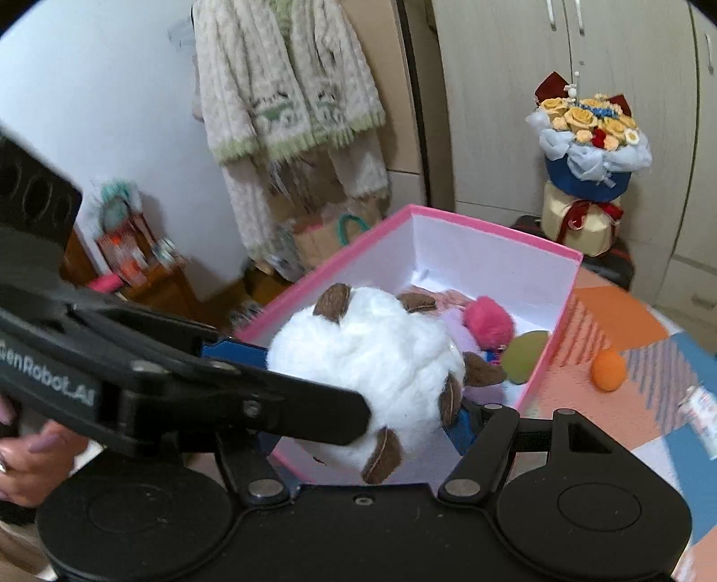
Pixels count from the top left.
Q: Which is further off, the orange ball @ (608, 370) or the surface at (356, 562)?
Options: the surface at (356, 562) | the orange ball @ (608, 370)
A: the orange ball @ (608, 370)
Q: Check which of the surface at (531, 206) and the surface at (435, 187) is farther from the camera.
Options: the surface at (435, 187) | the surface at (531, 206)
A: the surface at (435, 187)
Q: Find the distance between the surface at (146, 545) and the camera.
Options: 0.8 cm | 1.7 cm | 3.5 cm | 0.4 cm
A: 3.5 cm
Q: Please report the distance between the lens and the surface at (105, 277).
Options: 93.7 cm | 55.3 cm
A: 93.7 cm
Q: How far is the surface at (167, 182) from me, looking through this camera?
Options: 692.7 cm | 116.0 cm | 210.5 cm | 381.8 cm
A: 116.0 cm
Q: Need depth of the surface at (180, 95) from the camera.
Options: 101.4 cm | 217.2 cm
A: 101.4 cm
